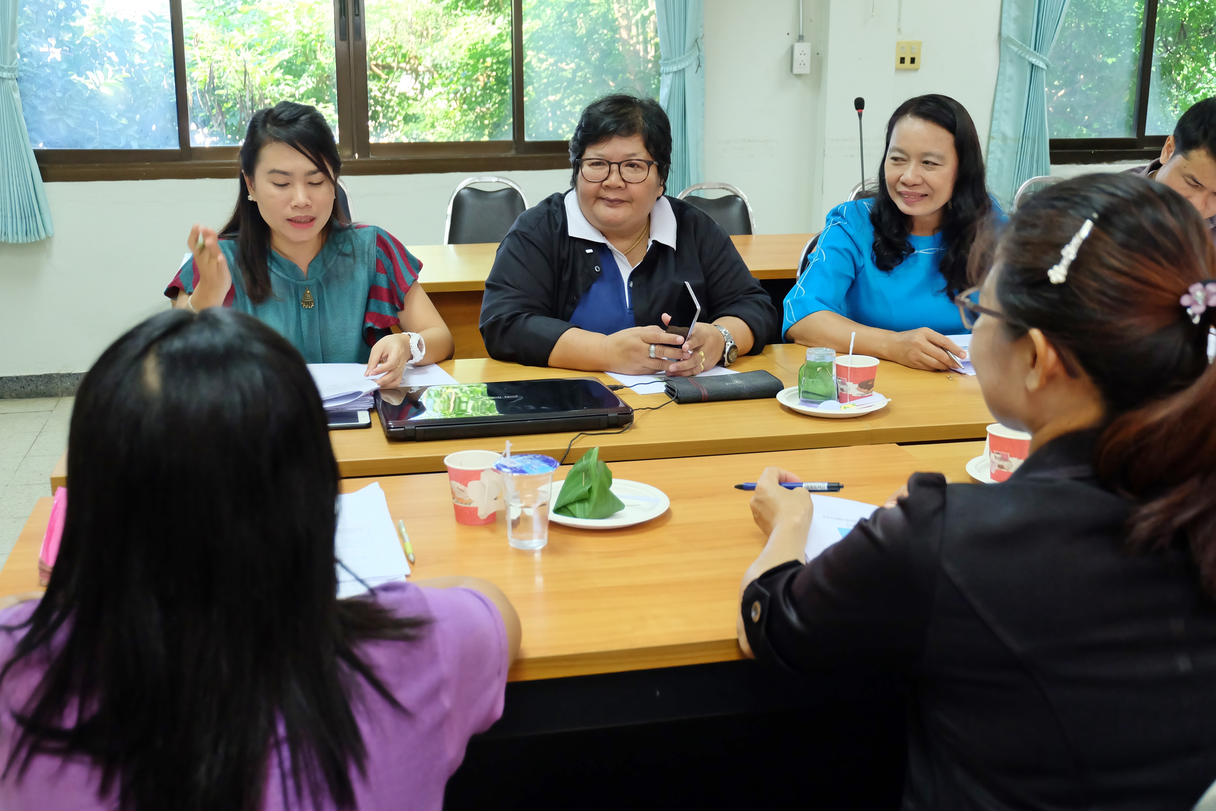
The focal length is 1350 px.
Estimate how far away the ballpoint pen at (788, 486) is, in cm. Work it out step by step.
Opposite edges: (734, 486), (843, 486)
True size parallel to the image plane ≈ 14.4 cm
Size in the image = 843 − 734 = 109 px
Depth = focal length × true size / size in the image = 1350 × 14.4 / 109 = 178.3 cm
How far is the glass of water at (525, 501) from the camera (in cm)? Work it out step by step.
Opposite edges: (525, 454), (525, 549)
True size parallel to the image plane ≈ 11.4 cm
Size in the image = 549 − 454 = 95 px
Depth = focal length × true size / size in the image = 1350 × 11.4 / 95 = 162.0 cm
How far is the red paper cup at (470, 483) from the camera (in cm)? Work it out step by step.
Opposite edges: (474, 450), (474, 525)
True size parallel to the image plane ≈ 9.5 cm
Size in the image = 525 − 450 = 75 px
Depth = focal length × true size / size in the image = 1350 × 9.5 / 75 = 171.0 cm
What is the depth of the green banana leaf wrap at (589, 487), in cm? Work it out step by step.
Opposite edges: (592, 448), (592, 519)
True size parallel to the image plane ≈ 8.9 cm
Size in the image = 519 − 448 = 71 px
Depth = focal length × true size / size in the image = 1350 × 8.9 / 71 = 169.2 cm
